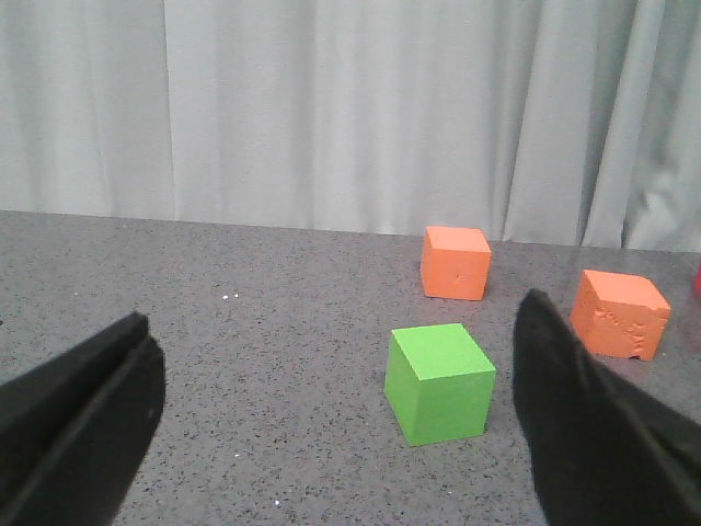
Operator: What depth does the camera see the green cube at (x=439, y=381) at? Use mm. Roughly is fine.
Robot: 374 mm
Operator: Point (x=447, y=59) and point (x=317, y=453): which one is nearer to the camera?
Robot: point (x=317, y=453)
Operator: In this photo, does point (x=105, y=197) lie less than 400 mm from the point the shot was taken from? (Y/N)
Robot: N
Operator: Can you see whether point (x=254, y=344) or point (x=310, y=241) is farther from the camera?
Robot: point (x=310, y=241)
